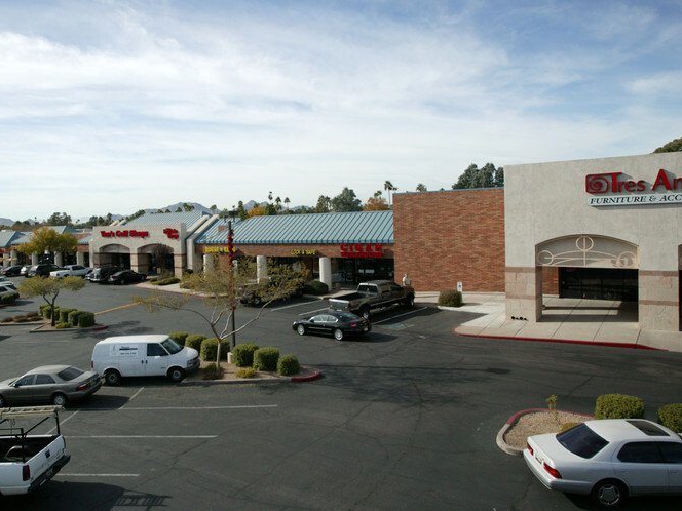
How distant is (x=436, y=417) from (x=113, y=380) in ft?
40.6

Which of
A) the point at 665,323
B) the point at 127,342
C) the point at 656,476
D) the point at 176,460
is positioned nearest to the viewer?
the point at 656,476

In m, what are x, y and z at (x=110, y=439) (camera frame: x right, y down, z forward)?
(-6.40, 5.12, 13.93)

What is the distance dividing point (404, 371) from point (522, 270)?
11.7 meters

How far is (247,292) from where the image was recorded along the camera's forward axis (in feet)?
70.2

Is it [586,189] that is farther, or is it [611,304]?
[611,304]

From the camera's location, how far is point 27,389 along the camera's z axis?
17194 mm

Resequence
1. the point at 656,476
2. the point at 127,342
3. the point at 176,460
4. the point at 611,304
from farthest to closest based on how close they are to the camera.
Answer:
the point at 611,304
the point at 127,342
the point at 176,460
the point at 656,476

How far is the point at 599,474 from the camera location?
1013 centimetres

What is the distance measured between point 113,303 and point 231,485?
33.1m

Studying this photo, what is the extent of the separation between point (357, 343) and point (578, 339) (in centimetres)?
976

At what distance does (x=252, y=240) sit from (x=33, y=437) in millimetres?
36390

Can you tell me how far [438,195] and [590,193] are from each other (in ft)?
39.1

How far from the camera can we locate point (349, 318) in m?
25.8

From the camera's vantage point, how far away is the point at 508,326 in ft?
89.9

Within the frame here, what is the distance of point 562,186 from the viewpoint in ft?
89.5

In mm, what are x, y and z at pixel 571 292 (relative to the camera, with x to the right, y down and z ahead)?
(14641, 2411, 35273)

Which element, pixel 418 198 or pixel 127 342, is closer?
pixel 127 342

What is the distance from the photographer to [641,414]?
42.4 feet

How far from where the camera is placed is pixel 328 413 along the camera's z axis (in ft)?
51.3

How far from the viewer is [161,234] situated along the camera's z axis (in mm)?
52988

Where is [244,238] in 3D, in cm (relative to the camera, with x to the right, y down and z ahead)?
(-892, -156, 4756)

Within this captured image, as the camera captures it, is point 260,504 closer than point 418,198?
Yes
